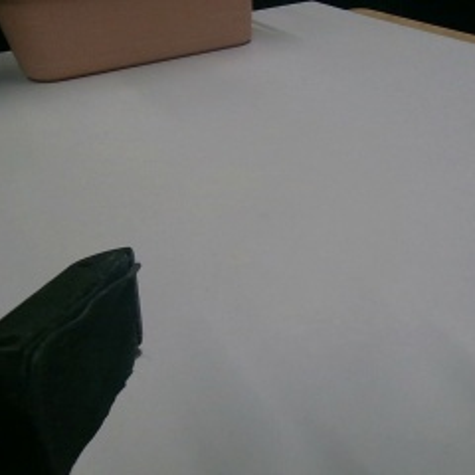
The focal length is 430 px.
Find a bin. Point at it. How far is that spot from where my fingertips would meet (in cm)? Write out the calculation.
Where the fingertips would meet: pixel (326, 262), depth ~ 11.2 cm
Bin: pixel (131, 34), depth ~ 42.0 cm
Ahead = object depth - fingertip depth = 42.0 - 11.2 = 30.8 cm
Right of the fingertips ~ -16.6 cm
Down from the fingertips ~ -20.5 cm
Straight-line distance = sqrt(ahead**2 + right**2 + down**2) = sqrt(30.8**2 + (-16.6)**2 + (-20.5)**2) = 40.6 cm
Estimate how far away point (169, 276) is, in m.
0.20
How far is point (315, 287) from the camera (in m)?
0.19
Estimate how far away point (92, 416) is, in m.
0.07
